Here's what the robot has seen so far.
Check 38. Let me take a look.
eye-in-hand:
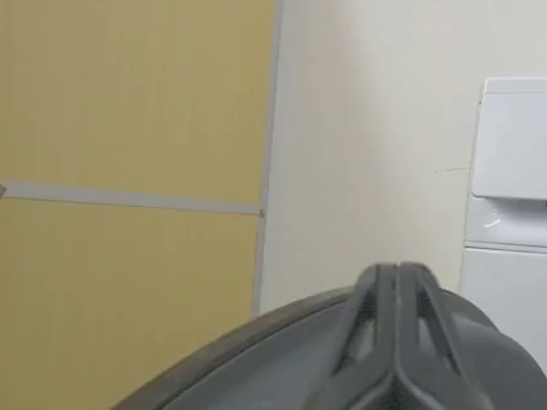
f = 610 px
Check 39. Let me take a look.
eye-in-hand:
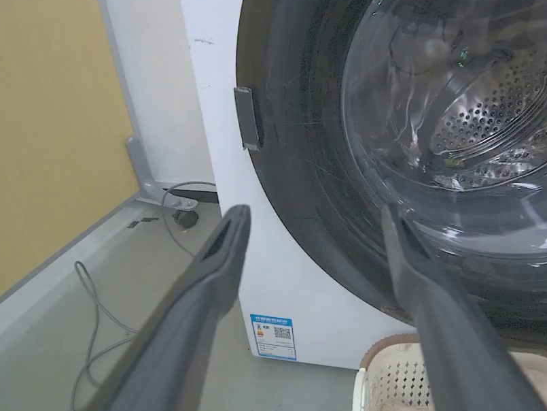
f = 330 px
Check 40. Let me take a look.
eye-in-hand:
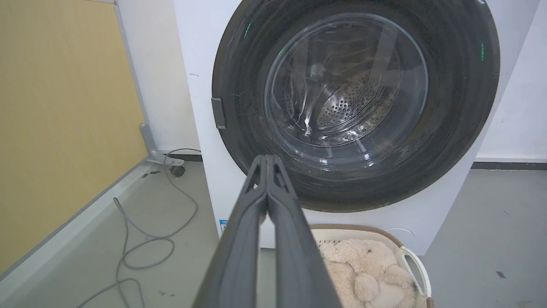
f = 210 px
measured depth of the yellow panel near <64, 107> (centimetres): 67.0
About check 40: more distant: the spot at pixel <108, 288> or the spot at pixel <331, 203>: spot at pixel <108, 288>
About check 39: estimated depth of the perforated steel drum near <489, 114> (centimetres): 33.1
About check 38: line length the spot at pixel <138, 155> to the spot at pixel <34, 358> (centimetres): 29.1
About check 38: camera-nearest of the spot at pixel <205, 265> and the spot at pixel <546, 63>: spot at pixel <546, 63>
